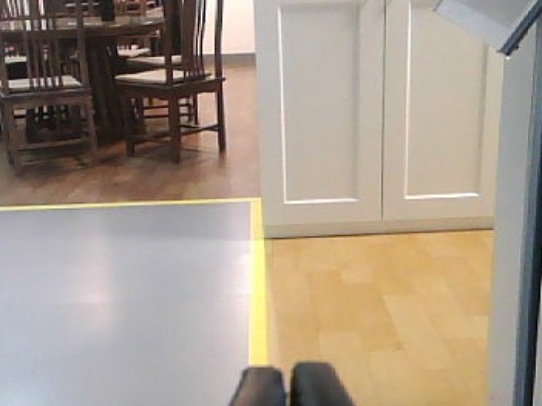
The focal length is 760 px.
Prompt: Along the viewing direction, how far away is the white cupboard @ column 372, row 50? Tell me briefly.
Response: 2.75 m from the camera.

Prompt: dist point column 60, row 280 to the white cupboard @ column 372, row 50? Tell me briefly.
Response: Estimated: 1.36 m.

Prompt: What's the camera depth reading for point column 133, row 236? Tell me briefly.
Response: Depth: 3.08 m.

